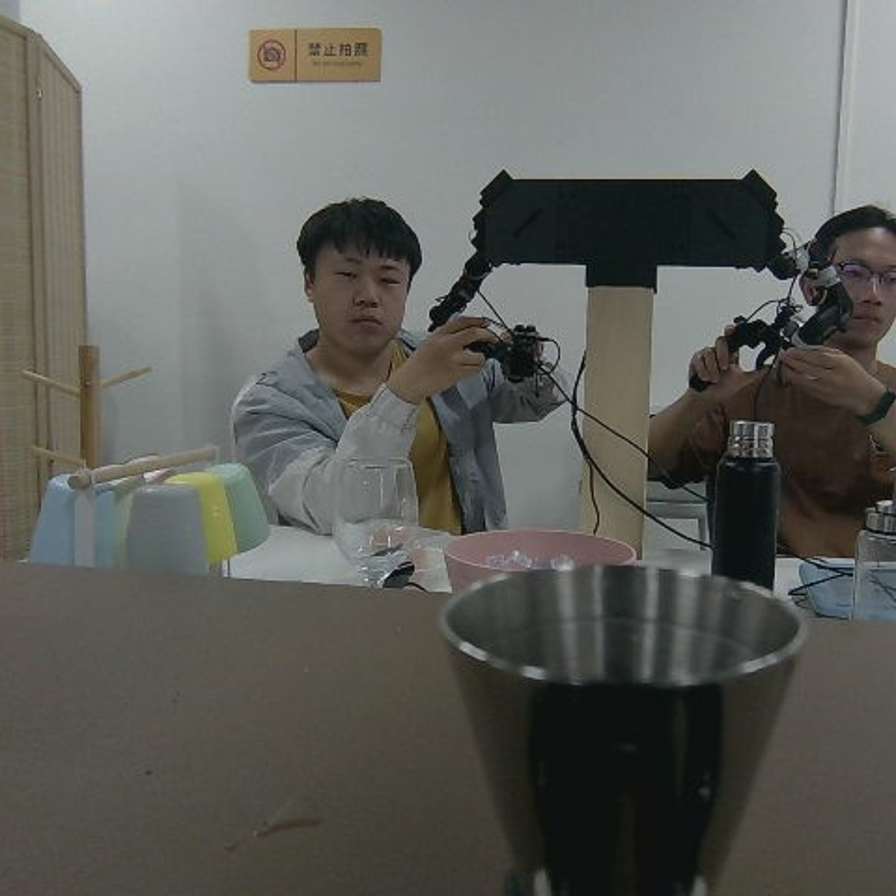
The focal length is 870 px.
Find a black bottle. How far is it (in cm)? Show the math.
Location: (743, 514)
Edges: (715, 502), (776, 505)
Span in the image = √((776 − 715)² + (505 − 502)²) = 61 px
True span ≈ 6.7 cm
Distance = focal length × true span ÷ span in the image = 870 × 6.7 ÷ 61 = 95.6 cm
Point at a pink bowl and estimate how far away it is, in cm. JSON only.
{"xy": [544, 546], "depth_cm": 95.7}
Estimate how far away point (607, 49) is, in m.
2.40
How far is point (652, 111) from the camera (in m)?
2.41
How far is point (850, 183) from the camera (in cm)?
239.6
